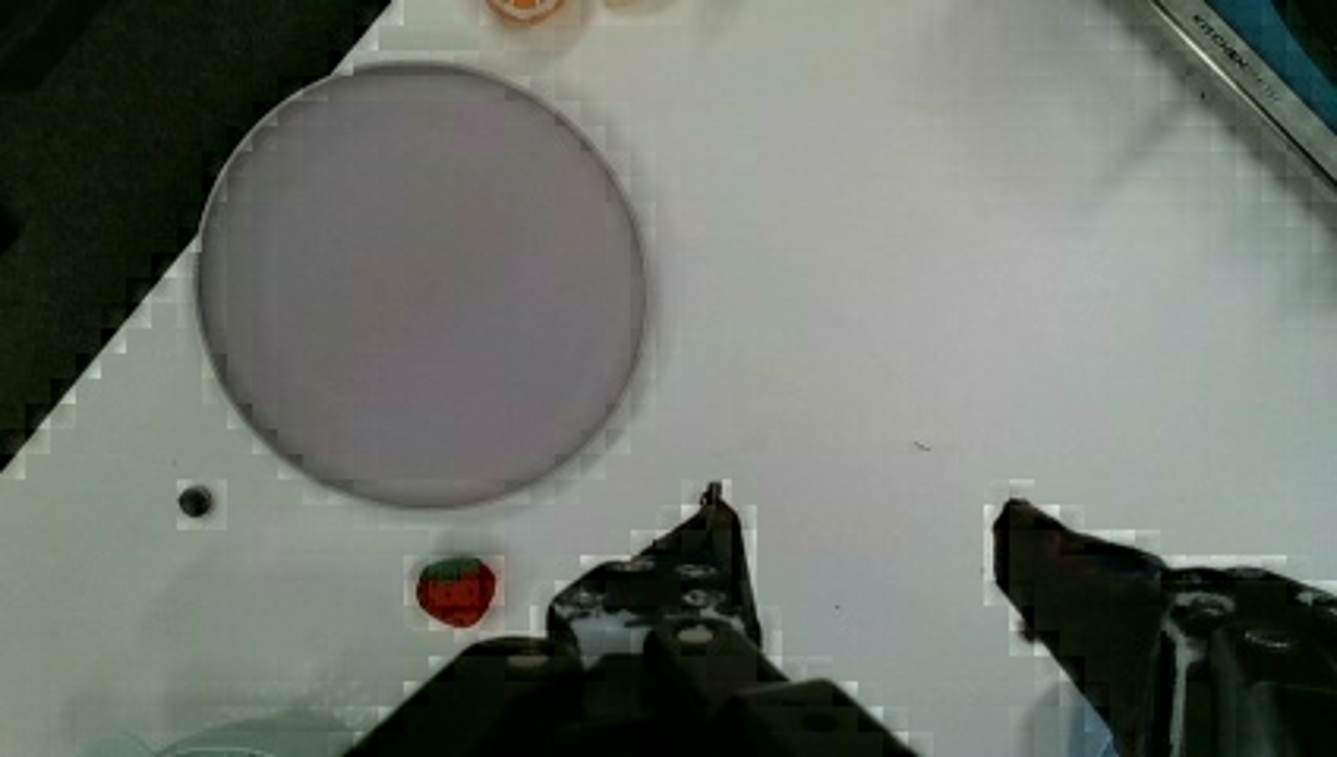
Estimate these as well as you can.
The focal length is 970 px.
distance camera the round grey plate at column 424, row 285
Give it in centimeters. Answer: 49.1 centimeters.
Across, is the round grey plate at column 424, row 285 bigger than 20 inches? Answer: No.
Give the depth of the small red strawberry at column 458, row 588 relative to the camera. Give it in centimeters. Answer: 50.3 centimeters.
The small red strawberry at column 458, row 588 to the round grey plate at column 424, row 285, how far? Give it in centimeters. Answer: 15.7 centimeters.
